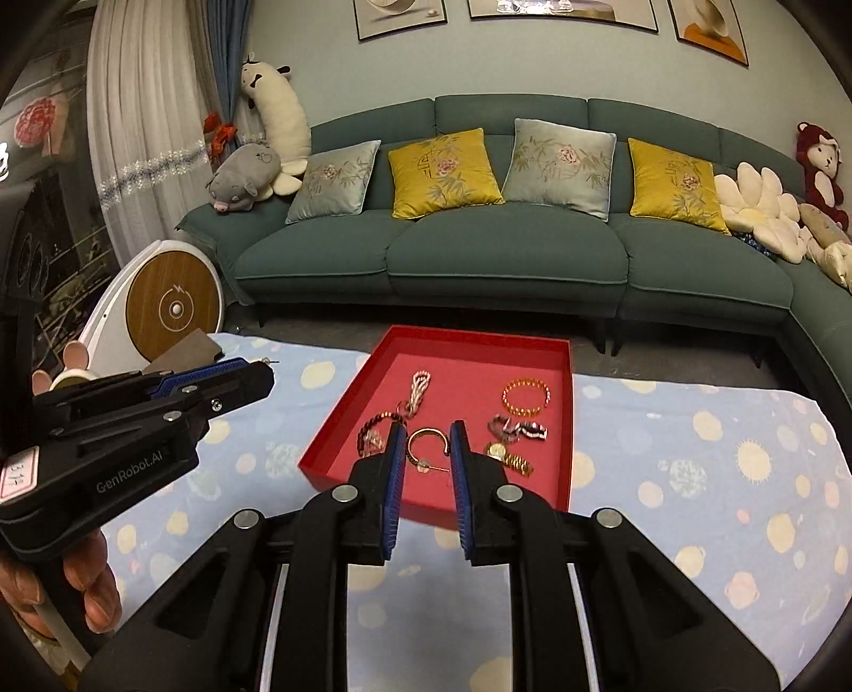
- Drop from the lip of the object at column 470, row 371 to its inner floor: 42 millimeters
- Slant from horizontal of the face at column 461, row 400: 2°
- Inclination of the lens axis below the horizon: 36°
